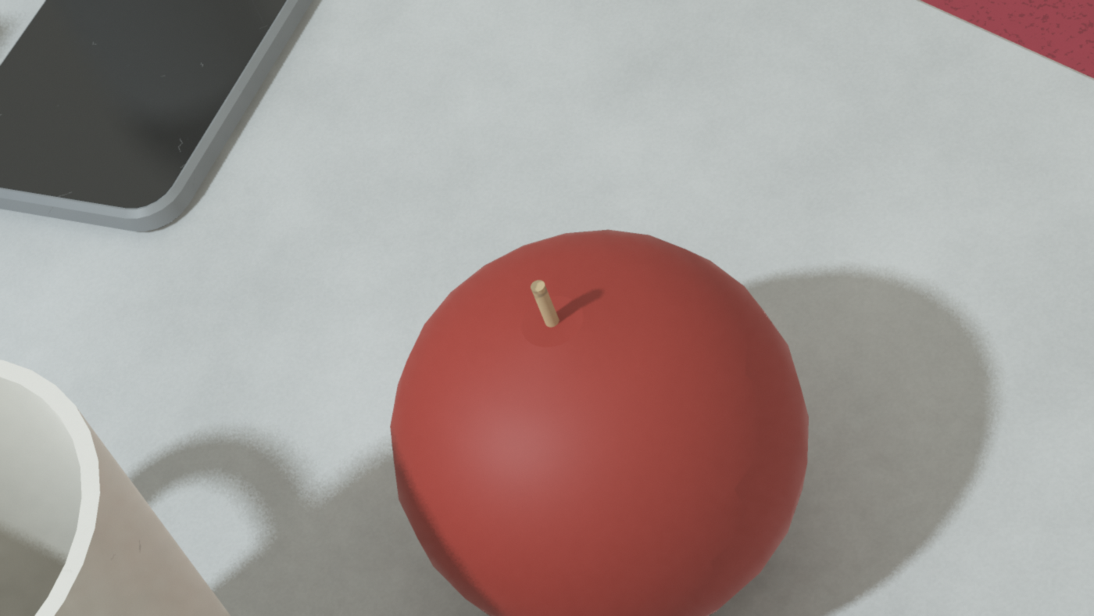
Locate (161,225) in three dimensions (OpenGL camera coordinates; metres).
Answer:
(-0.095, 0.020, -0.502)

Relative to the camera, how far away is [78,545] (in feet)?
1.014

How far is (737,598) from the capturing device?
39.9 centimetres

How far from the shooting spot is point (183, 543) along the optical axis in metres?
0.442

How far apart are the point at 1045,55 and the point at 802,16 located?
109.4cm

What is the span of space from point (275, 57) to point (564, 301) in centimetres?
19.5

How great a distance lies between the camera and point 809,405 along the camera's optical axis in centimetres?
42.3

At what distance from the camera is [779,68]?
0.485m

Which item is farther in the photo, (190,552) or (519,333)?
(190,552)

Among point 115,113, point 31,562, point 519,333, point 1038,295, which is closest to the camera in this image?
point 519,333

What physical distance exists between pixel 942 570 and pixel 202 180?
0.216 metres

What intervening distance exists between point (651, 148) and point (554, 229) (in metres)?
0.031

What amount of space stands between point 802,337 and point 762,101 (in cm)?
7.1

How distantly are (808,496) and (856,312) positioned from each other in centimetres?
4.7

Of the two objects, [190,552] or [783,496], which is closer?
[783,496]

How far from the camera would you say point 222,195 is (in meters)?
0.506

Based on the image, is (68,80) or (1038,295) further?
(68,80)

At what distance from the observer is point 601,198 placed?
0.474 m

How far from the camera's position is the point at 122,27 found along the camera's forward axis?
544 millimetres

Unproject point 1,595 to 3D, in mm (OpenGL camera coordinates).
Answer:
(-104, -55, -389)

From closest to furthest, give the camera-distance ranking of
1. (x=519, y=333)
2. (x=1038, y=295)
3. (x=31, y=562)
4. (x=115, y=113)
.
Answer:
(x=519, y=333) → (x=31, y=562) → (x=1038, y=295) → (x=115, y=113)

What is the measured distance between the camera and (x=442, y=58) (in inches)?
20.35

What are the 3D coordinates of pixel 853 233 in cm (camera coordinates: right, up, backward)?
(6.8, 1.6, -44.8)
